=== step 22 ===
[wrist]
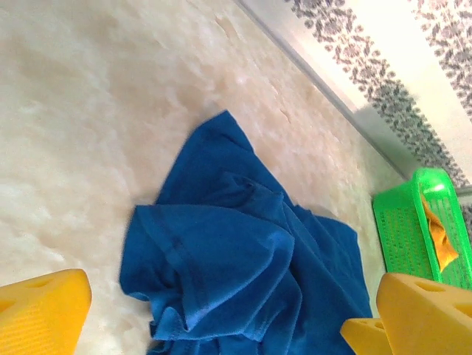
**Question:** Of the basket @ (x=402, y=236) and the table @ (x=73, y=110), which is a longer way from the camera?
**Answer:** The basket

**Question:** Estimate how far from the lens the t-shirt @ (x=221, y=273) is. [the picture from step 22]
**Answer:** Roughly 9.4 in

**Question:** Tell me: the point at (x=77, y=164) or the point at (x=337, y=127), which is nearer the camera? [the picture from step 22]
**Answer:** The point at (x=77, y=164)

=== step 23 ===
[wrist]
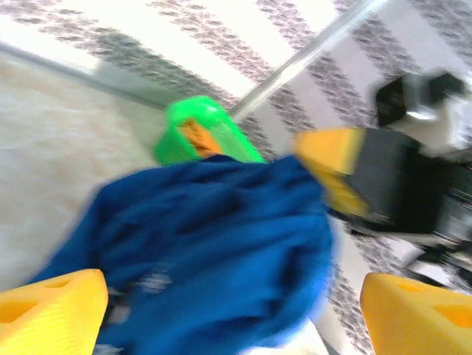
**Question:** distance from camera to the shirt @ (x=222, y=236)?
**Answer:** Roughly 6.5 in

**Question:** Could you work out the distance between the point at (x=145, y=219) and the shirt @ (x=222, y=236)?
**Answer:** Roughly 2.7 in

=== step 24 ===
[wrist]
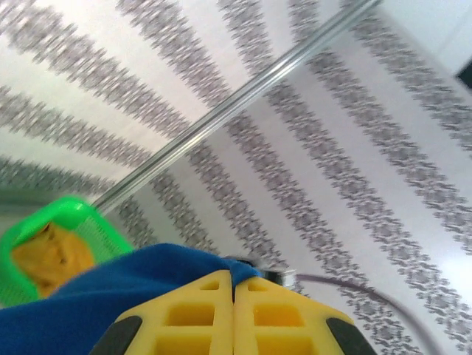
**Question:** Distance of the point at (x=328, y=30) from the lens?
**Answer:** Roughly 28.2 in

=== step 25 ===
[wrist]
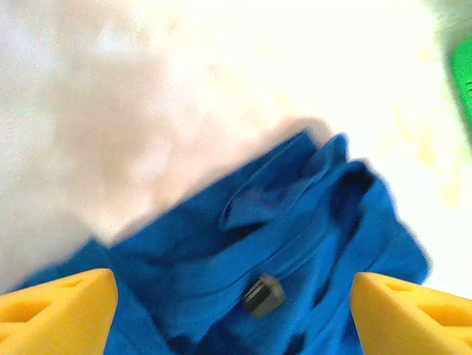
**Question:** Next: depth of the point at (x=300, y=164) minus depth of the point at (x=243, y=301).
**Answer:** Roughly 1.8 in

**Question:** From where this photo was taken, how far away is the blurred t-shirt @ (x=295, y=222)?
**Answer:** Roughly 6.1 in

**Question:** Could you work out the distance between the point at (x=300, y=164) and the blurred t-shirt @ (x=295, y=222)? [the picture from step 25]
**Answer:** Roughly 1.7 in

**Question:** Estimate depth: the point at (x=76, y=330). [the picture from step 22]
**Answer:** Roughly 3.5 in

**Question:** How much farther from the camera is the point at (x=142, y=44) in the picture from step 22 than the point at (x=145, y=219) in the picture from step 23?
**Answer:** 4.2 in

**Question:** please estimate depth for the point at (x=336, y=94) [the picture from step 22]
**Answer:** Roughly 23.4 in

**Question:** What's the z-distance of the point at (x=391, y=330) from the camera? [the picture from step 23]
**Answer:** Roughly 3.1 in

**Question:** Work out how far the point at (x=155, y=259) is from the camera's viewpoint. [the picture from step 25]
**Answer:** Roughly 5.4 in

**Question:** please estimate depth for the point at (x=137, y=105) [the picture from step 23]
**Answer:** Roughly 24.6 in

